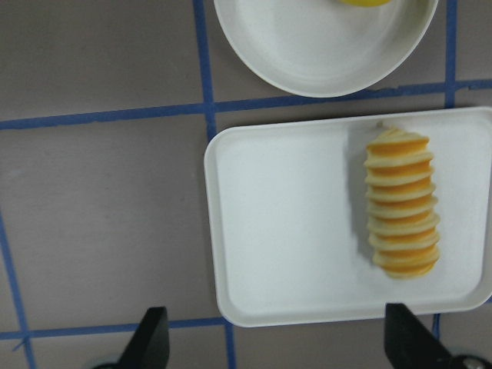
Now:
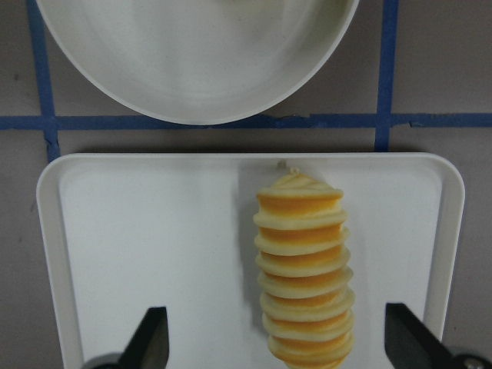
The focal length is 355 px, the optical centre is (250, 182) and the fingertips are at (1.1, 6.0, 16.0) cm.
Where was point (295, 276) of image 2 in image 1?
[401, 200]
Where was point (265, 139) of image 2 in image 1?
[367, 106]
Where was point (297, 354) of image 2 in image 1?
[402, 261]
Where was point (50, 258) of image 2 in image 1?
[211, 209]
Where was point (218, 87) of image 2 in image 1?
[335, 71]
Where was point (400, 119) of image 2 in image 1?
[462, 85]
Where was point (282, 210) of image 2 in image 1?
[390, 153]
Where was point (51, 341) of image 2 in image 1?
[205, 283]
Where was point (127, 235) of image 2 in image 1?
[265, 188]
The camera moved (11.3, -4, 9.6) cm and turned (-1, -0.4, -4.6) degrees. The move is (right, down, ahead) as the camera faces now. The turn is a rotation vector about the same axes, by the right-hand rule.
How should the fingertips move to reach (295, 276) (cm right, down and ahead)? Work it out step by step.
In image 1: (401, 200)
Lens distortion: small
With the camera's turn undone = (401, 200) rotated by (1, 0.4, 4.6) degrees = (402, 206)
Shift in x = 402 - 295 = 107 px
Pixels from centre = 402 - 250 = 152 px
Depth = (focal length * move right - pixels from centre * move ahead) / shift = (355 * 11.3 - 152 * 9.6) / 107 = (4011.5 - 1459.2) / 107 = 2552.3 / 107 = 23.9 cm
Right of the camera = (x - centre x) * depth / focal length = (295 - 250) * 23.9 / 355 = 3.0 cm
Down from the camera = (y - centre y) * depth / focal length = (276 - 182) * 23.9 / 355 = 6.3 cm
Offset = (right, down, depth) - fingertips = (3.0, 6.3, 23.9) - (1.1, 6.0, 16.0) = (1.9, 0.3, 7.9) cm
If I closed now, would that point be between the fingertips? no
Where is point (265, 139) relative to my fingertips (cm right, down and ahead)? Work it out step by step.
In image 1: (367, 106)
Lens distortion: small
With the camera's turn undone = (367, 106) rotated by (1, 0.4, 4.6) degrees = (376, 109)
Shift in x = 376 - 265 = 111 px
Pixels from centre = 376 - 250 = 126 px
Depth = (focal length * move right - pixels from centre * move ahead) / shift = (355 * 11.3 - 126 * 9.6) / 111 = (4011.5 - 1209.6) / 111 = 2801.9 / 111 = 25.2 cm
Right of the camera = (x - centre x) * depth / focal length = (265 - 250) * 25.2 / 355 = 1.1 cm
Down from the camera = (y - centre y) * depth / focal length = (139 - 182) * 25.2 / 355 = -3.1 cm
Offset = (right, down, depth) - fingertips = (1.1, -3.1, 25.2) - (1.1, 6.0, 16.0) = (0.0, -9.1, 9.2) cm
If I closed now, would that point be between the fingertips? no
